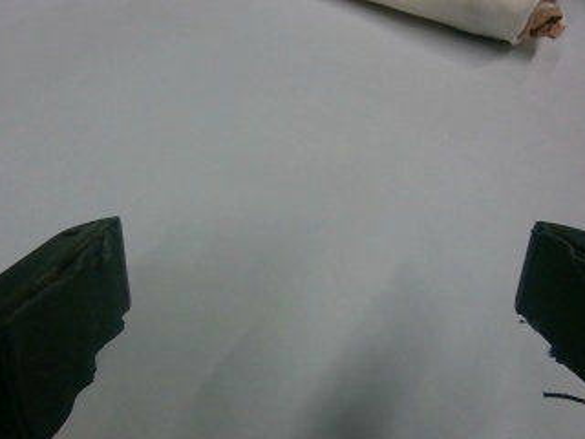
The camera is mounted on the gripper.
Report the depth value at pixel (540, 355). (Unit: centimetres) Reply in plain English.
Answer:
Pixel (540, 355) appears at a camera distance of 13.7 cm.
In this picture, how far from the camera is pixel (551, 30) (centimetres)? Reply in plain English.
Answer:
From the lens, pixel (551, 30) is about 23.0 cm away.
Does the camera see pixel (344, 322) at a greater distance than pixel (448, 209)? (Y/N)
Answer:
N.
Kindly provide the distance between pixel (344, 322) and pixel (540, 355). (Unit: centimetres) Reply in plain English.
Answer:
In the real scene, pixel (344, 322) and pixel (540, 355) are separated by 6.8 cm, point to point.
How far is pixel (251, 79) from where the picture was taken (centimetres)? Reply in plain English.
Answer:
Judging by eye, pixel (251, 79) is 20.9 cm from the camera.
